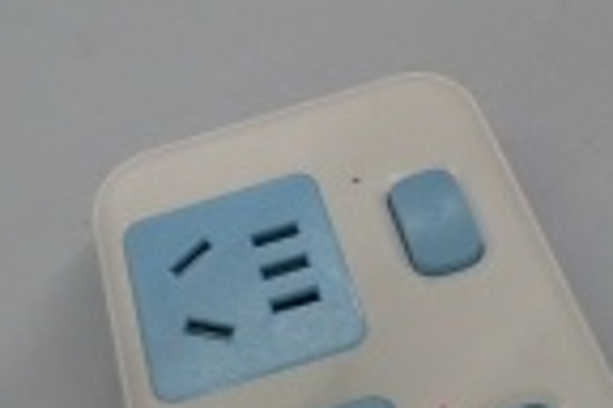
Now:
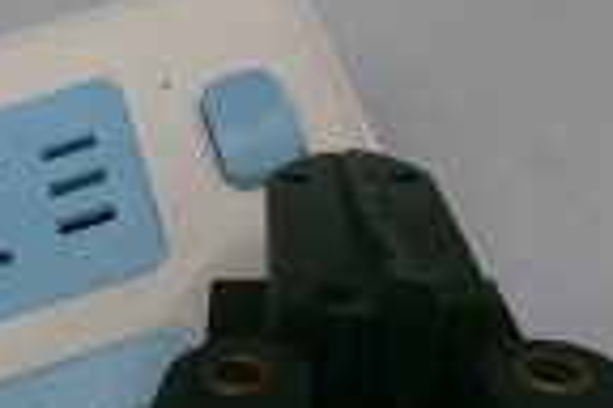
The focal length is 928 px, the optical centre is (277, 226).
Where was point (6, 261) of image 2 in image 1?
[227, 334]
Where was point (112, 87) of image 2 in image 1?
[309, 181]
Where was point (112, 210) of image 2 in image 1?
[316, 292]
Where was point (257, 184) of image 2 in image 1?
[442, 274]
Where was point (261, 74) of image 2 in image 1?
[441, 173]
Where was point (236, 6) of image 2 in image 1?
[414, 109]
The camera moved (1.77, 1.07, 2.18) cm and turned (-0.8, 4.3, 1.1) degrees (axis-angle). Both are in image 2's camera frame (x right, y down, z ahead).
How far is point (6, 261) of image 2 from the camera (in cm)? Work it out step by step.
In image 1: (227, 334)
Lens distortion: small
With the camera's turn undone = (227, 334) rotated by (0.8, -4.3, -1.1) degrees = (159, 323)
Shift in x = 159 - 6 = 153 px
Pixels from centre = 159 - 277 = -118 px
Depth = (focal length * move right - pixels from centre * move ahead) / shift = (928 * 1.77 - (-118) * 2.18) / 153 = (1642.56 - (-257.24)) / 153 = 1899.8 / 153 = 12.4 cm
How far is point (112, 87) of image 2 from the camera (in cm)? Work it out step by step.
In image 1: (309, 181)
Lens distortion: small
With the camera's turn undone = (309, 181) rotated by (0.8, -4.3, -1.1) degrees = (238, 168)
Shift in x = 238 - 112 = 126 px
Pixels from centre = 238 - 277 = -39 px
Depth = (focal length * move right - pixels from centre * move ahead) / shift = (928 * 1.77 - (-39) * 2.18) / 126 = (1642.56 - (-85.02)) / 126 = 1727.58 / 126 = 13.7 cm
